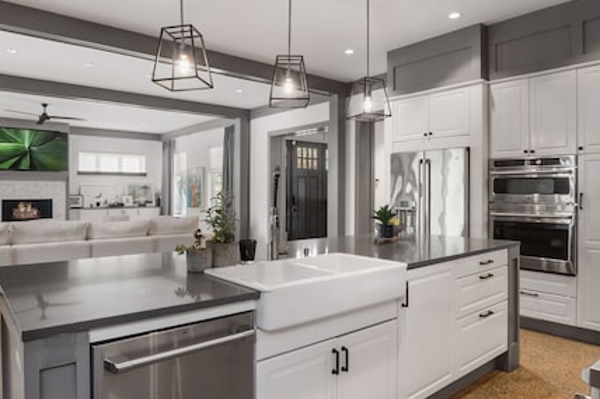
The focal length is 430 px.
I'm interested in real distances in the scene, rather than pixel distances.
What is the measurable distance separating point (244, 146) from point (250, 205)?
1168 mm

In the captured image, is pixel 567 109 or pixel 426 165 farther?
pixel 426 165

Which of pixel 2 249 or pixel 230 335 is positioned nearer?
pixel 230 335

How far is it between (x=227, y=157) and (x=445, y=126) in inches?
207

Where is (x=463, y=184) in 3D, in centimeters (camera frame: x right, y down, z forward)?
(157, -16, 435)

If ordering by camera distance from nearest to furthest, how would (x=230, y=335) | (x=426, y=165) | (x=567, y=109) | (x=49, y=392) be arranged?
1. (x=49, y=392)
2. (x=230, y=335)
3. (x=567, y=109)
4. (x=426, y=165)

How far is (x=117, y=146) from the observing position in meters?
10.7

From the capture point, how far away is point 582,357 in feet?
11.5

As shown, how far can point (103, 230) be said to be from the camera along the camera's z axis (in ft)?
18.3

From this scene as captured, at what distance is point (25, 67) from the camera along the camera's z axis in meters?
5.27

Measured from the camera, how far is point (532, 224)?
4.06 meters

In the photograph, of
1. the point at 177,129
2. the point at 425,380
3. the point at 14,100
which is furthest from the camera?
the point at 177,129

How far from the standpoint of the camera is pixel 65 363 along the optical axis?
1.19 m

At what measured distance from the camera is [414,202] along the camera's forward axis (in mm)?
4713

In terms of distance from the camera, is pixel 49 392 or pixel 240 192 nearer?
pixel 49 392

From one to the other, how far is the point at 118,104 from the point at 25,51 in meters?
2.14

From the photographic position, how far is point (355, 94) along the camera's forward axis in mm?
6282

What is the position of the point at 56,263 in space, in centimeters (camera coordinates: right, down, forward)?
(-125, 33, 212)

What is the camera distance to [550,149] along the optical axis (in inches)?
155

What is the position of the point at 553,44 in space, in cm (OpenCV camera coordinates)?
(220, -137, 393)

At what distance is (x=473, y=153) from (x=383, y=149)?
211 cm

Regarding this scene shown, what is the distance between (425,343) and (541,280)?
7.12 ft

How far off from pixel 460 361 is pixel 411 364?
1.75ft
